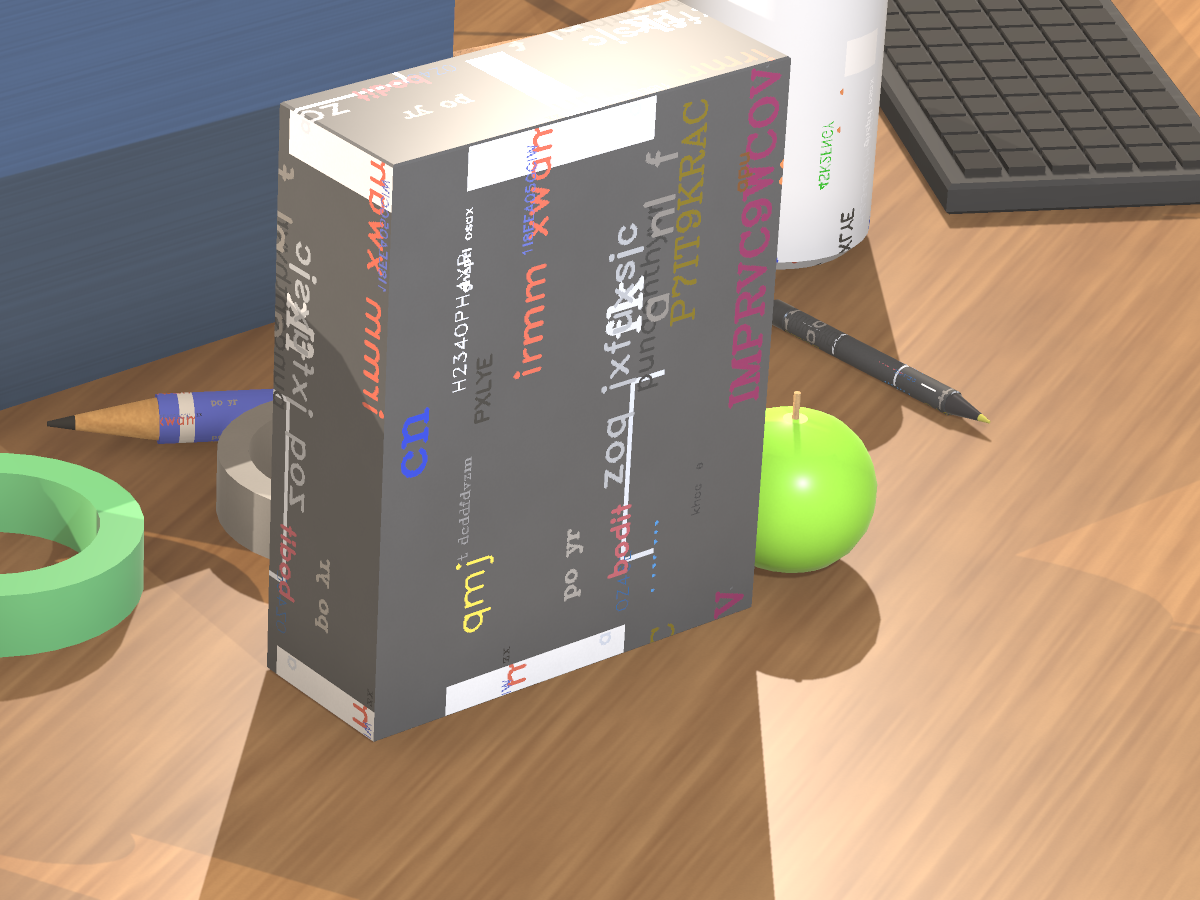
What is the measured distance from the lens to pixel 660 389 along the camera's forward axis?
1723 mm

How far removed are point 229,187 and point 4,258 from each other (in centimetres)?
10.5

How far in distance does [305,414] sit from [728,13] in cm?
38.9

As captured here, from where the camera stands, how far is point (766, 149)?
1711mm

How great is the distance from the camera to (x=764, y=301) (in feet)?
5.71

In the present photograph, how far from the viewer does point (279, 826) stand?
5.414ft

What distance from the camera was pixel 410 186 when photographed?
161.3 cm

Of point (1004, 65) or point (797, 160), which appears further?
point (1004, 65)

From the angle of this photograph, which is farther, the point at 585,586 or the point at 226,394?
the point at 226,394

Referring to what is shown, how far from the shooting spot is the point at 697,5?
2.01m

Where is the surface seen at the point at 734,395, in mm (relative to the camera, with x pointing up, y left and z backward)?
(19, -46, -1748)

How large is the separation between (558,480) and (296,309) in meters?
0.11

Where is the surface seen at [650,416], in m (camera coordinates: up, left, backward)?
(0.011, -0.017, -1.725)

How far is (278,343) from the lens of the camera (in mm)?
1683

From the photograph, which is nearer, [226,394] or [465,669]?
[465,669]

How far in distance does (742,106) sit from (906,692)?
0.21 m

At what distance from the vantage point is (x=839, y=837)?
1.66 meters
